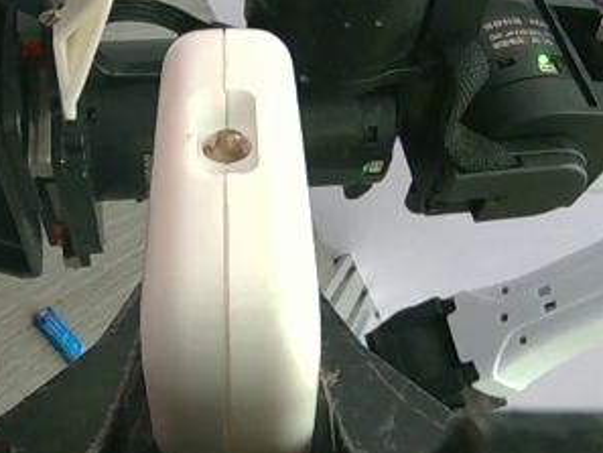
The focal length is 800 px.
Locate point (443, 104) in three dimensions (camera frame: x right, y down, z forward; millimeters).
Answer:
(47, -41, 268)

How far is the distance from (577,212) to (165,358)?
2.649 feet

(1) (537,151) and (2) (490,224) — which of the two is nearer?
(1) (537,151)

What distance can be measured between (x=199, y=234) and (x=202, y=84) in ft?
0.074

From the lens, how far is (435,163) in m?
0.281

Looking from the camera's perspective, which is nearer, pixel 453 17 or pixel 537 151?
pixel 453 17

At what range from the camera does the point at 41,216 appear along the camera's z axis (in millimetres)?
275

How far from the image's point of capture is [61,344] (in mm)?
391

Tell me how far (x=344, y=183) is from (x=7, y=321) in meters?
0.176

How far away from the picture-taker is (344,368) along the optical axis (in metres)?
0.102

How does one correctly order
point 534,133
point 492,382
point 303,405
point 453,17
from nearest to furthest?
1. point 303,405
2. point 453,17
3. point 534,133
4. point 492,382

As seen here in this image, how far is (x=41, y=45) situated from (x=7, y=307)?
0.171 m

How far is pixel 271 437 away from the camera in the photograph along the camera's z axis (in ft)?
0.269

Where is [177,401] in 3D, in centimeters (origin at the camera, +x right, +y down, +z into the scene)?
(-1.3, 1.8, 8.1)

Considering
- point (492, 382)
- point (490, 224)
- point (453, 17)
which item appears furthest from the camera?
point (490, 224)

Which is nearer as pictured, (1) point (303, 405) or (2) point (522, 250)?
(1) point (303, 405)

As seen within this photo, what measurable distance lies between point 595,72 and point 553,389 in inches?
24.80

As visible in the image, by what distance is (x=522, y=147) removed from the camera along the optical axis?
0.281m

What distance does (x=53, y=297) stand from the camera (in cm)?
40.2

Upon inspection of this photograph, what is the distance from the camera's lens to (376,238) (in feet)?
2.916

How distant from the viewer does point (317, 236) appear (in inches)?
33.75

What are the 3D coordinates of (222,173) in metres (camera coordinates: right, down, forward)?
(-0.009, -0.006, 0.091)
